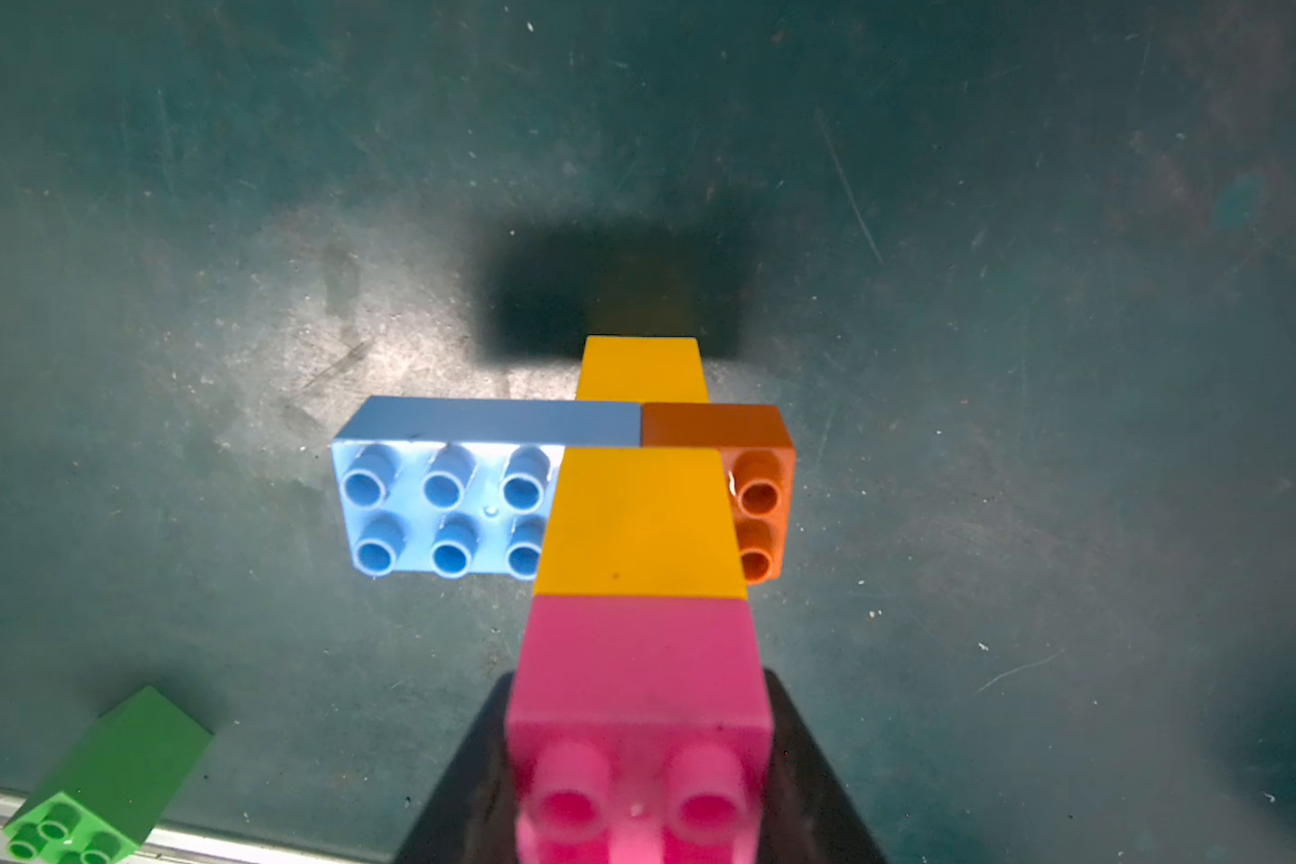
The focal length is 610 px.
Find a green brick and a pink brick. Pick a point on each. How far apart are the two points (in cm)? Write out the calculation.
Green brick: pixel (86, 820), depth ~ 19.9 cm
Pink brick: pixel (639, 700), depth ~ 7.1 cm
Offset across the image ~ 20.5 cm
Depth offset = 19.9 - 7.1 = 12.8 cm
Total distance = sqrt(offset across the image**2 + depth offset**2) = sqrt(20.5**2 + 12.8**2) = 24.2 cm
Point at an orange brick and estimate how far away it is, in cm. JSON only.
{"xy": [736, 429], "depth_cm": 12.2}
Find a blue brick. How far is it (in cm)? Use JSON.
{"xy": [447, 470], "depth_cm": 11.8}
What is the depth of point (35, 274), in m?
0.172
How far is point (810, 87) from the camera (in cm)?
15.1
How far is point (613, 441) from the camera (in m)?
0.118
